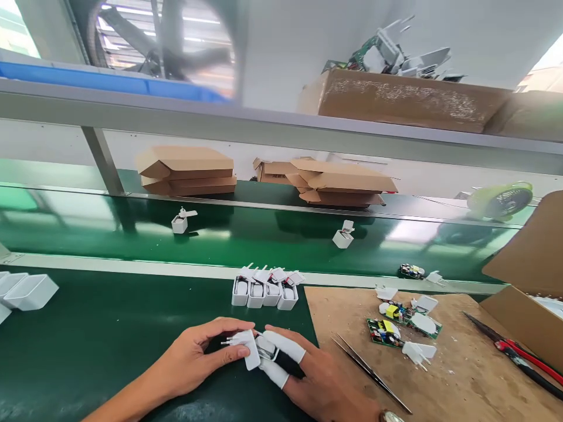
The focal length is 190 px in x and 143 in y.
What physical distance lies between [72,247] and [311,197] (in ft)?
2.769

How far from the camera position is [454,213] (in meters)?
1.201

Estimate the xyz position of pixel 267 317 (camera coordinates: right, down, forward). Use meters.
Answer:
(-0.032, 0.306, 0.428)

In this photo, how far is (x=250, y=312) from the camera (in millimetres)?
417

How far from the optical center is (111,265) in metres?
0.396

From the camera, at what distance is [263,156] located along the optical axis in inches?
75.88

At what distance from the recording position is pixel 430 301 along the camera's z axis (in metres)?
0.456

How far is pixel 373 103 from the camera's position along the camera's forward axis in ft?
0.912

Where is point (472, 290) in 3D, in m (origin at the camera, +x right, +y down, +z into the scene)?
(0.508, 0.282, 0.587)

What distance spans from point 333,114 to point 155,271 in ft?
1.705

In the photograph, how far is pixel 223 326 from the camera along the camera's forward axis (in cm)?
27.6

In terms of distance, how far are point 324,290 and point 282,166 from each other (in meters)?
1.525

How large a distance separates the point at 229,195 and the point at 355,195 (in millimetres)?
589

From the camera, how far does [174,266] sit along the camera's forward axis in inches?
17.32

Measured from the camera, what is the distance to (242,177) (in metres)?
2.219

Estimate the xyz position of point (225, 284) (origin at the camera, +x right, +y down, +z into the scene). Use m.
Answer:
(-0.120, 0.209, 0.410)

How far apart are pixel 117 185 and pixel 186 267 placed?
617 mm

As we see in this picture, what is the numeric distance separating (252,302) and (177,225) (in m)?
0.370
